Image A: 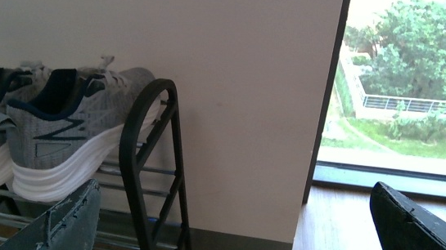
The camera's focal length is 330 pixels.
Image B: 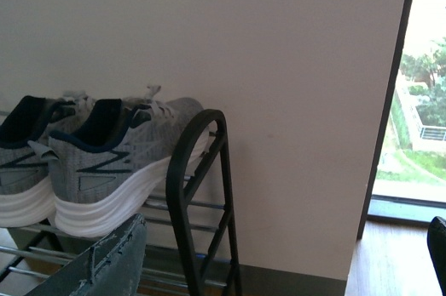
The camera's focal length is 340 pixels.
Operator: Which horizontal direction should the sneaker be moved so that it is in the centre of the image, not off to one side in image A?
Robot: right
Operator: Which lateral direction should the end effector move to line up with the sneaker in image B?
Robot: left
